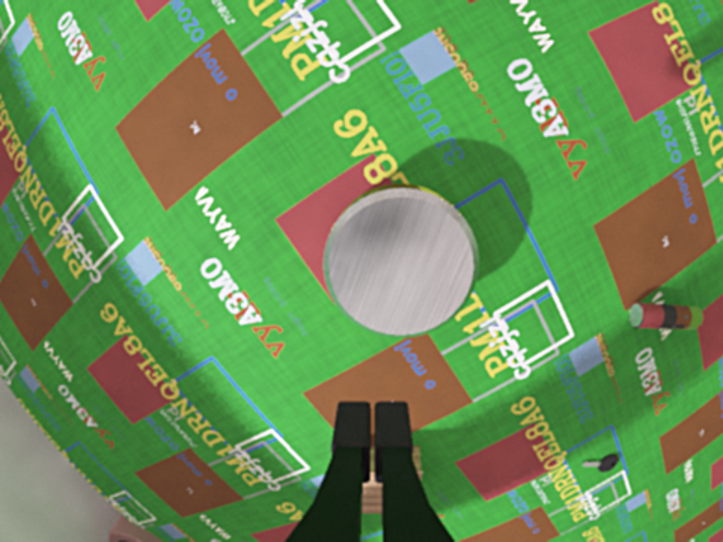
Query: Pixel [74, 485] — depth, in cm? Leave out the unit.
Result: 37.6
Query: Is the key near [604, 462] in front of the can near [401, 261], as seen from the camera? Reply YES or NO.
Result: NO
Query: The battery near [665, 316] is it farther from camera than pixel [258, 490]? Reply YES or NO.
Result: NO
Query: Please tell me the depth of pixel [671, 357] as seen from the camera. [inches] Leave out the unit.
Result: 10.0
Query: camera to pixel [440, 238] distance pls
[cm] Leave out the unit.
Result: 20.4
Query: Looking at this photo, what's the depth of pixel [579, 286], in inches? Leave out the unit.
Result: 9.5
